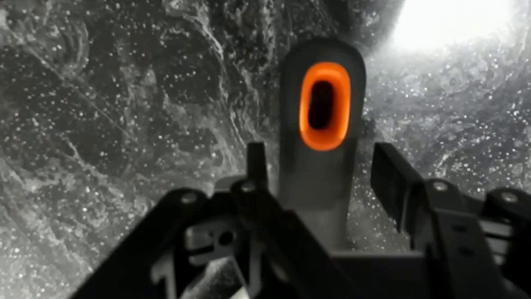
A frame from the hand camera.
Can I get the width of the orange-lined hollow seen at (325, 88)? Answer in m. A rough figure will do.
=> About 0.02m.
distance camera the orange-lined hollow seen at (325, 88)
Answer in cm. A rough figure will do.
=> About 17cm.
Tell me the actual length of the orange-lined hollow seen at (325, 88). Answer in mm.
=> About 39mm.
